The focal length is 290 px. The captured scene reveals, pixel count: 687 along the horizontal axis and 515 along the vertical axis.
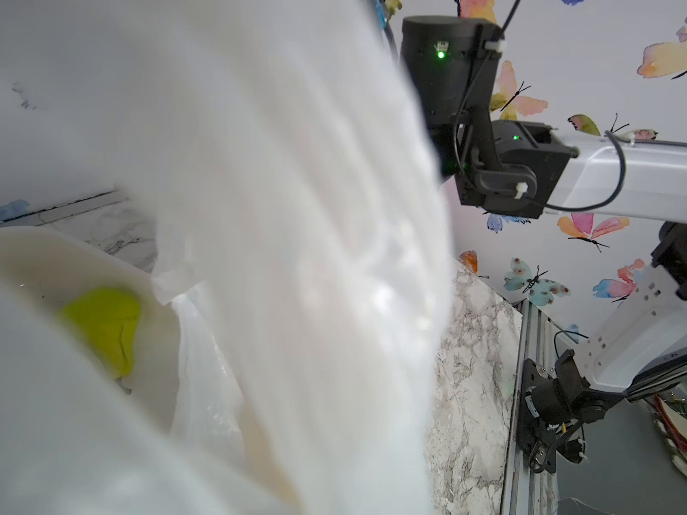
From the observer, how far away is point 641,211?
0.24 meters

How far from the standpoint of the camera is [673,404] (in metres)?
0.67

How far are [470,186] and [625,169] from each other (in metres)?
0.12

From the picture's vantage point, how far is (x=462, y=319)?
0.62 m

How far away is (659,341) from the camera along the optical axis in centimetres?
32.3

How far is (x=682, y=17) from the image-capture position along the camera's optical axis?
446mm

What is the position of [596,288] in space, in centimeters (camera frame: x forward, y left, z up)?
(67.1, -61.2, -7.0)

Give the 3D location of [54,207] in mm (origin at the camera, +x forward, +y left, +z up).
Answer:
(431, 413, 67)

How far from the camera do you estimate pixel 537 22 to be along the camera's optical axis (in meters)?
0.54

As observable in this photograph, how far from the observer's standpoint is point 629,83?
0.51m

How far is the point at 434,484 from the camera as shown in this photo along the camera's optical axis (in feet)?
1.25

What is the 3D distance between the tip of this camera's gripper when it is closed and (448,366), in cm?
48.5

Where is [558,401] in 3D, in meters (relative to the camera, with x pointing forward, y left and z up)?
(0.462, -0.358, -0.224)

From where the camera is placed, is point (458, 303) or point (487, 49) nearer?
point (487, 49)

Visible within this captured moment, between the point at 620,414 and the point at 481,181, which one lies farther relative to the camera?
the point at 620,414

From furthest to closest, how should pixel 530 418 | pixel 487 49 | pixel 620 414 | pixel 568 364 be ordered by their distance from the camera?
pixel 620 414 → pixel 530 418 → pixel 568 364 → pixel 487 49

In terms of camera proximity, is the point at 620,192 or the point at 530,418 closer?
the point at 620,192

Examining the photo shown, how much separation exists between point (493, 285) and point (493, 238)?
0.14 m

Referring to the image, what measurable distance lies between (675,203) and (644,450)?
0.66m

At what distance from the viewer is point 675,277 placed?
0.974 ft

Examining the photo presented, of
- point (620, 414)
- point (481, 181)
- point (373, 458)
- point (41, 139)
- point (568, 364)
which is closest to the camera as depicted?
point (373, 458)

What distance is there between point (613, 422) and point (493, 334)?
1.023ft

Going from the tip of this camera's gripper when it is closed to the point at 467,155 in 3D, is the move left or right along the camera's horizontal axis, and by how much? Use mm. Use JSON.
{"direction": "right", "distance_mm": 93}

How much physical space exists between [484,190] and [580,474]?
1.866ft

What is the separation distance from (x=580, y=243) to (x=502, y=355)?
0.32 metres

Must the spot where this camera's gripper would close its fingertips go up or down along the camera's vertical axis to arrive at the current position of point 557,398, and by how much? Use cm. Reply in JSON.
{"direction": "down", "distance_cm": 16.9}

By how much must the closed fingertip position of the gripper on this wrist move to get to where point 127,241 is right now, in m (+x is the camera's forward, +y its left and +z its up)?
(0.330, 0.311, 0.073)
